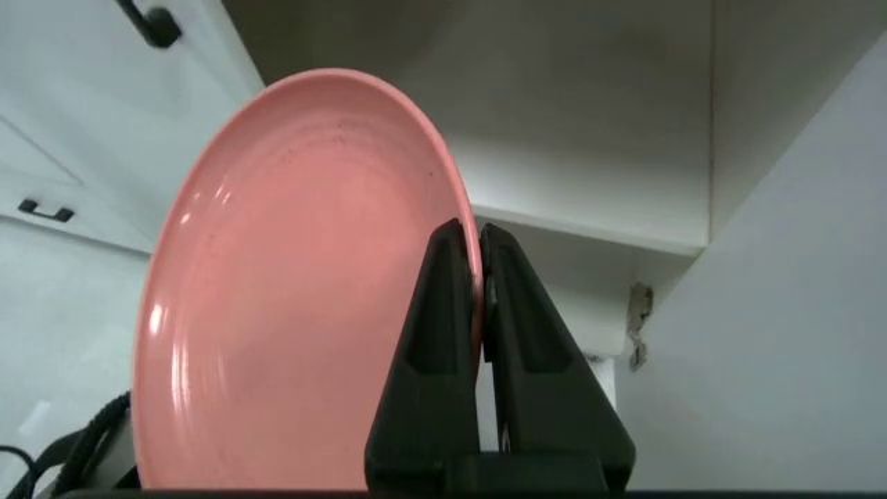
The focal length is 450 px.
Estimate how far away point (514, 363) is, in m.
0.082
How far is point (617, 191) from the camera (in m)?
0.399
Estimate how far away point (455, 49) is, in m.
0.512
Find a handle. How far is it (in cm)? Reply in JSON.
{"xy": [155, 25], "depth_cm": 29.0}
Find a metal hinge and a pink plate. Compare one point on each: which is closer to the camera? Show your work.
Metal hinge: pixel (642, 291), depth ≈ 53.1 cm
Pink plate: pixel (322, 191), depth ≈ 16.8 cm
Compare the depths: 16.8 < 53.1
Answer: pink plate
